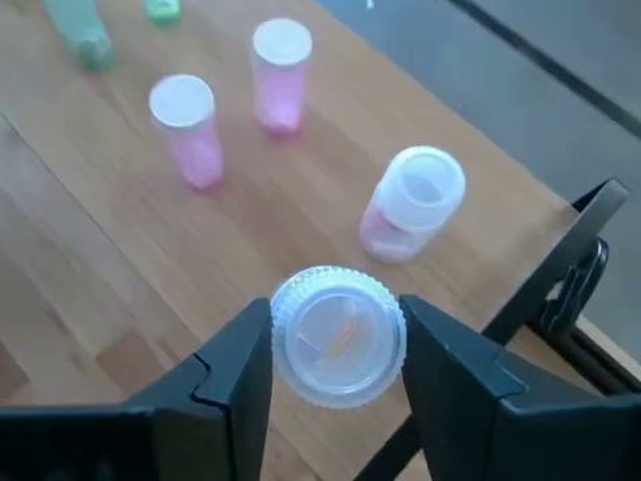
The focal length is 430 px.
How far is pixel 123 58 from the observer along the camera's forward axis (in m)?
0.26

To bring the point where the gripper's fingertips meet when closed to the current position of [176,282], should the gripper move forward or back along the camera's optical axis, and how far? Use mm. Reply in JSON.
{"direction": "forward", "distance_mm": 105}

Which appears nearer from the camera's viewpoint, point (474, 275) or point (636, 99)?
point (474, 275)

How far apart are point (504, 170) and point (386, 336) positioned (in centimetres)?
19.4

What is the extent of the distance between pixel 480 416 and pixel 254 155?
0.20m

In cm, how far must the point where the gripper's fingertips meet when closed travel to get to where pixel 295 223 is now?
12.7

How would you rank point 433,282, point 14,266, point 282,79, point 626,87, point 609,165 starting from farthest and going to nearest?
point 626,87 → point 609,165 → point 14,266 → point 433,282 → point 282,79

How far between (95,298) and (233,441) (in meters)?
0.33

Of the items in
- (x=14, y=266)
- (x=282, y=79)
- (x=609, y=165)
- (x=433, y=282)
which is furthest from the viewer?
(x=609, y=165)

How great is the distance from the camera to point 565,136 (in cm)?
149.5

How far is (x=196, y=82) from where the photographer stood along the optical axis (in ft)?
0.61

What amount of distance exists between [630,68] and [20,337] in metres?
2.02

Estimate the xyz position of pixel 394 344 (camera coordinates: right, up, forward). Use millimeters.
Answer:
(16, -23, 98)

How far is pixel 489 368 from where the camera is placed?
0.07 m

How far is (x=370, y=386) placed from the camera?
3.89 inches

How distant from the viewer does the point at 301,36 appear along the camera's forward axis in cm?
20.1

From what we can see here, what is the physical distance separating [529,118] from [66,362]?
1.57m

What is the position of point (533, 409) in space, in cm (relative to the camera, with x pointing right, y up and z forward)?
(2.8, -2.2, 5.7)

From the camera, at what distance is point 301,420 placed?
0.33 m

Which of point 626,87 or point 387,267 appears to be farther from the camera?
point 626,87

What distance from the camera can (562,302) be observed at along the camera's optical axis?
1.166 ft

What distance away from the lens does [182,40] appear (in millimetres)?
265

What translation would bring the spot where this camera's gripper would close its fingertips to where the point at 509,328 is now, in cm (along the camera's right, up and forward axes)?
(8.6, -2.3, 10.3)

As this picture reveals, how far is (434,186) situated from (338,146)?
89mm

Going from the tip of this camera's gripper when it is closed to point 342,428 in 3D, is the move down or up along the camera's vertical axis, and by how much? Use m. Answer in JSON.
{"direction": "down", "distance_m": 0.124}

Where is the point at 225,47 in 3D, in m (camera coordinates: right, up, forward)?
(-0.060, 0.121, 0.267)

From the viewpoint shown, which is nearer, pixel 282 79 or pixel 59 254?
pixel 282 79
